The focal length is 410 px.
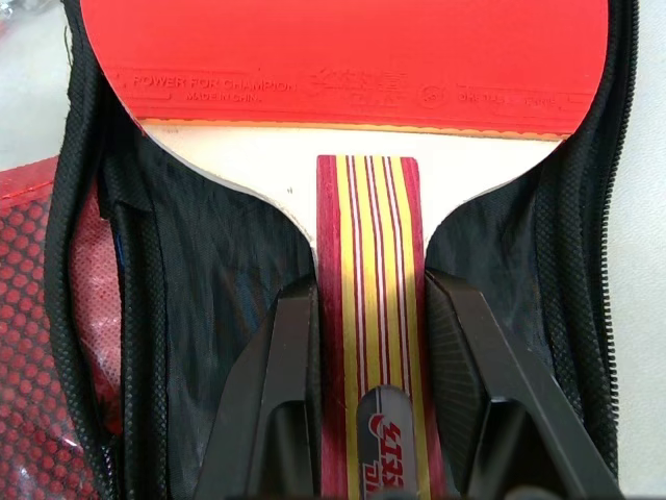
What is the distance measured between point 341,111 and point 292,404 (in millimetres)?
72

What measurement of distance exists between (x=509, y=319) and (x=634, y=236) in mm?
49

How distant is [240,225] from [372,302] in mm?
48

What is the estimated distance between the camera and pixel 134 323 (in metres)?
0.108

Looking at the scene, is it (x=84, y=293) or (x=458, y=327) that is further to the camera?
(x=84, y=293)

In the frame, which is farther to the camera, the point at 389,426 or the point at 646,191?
the point at 646,191

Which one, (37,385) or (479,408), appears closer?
(479,408)

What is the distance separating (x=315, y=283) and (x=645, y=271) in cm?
10.2

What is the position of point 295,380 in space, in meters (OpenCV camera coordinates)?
(-0.005, 0.020, 0.062)

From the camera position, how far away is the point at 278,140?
101mm

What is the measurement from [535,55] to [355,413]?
10.3cm

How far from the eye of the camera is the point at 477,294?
2.90 inches

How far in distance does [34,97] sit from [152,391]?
0.127 m

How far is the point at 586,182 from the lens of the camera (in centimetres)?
12.6

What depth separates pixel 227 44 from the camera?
102 mm

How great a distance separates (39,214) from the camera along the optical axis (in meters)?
0.125

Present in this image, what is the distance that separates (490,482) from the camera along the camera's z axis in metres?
0.065

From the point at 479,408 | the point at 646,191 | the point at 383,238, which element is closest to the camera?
the point at 479,408

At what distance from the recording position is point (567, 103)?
110 millimetres

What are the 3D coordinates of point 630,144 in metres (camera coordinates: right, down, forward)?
(0.096, -0.033, 0.130)

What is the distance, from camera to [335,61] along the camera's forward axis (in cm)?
10.5

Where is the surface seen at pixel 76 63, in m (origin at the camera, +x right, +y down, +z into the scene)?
(-0.074, -0.054, 0.118)

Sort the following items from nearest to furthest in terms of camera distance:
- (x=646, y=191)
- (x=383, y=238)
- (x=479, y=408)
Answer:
1. (x=479, y=408)
2. (x=383, y=238)
3. (x=646, y=191)
